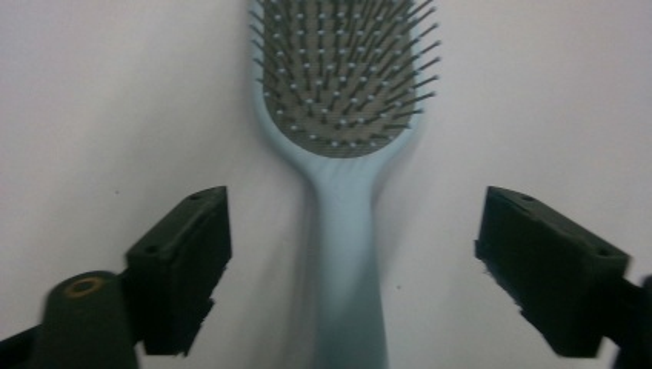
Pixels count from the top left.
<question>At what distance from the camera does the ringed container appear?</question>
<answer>I can't spot any ringed container.</answer>
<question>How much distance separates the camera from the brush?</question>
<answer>5.2 in</answer>
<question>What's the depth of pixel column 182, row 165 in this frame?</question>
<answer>5.7 in</answer>
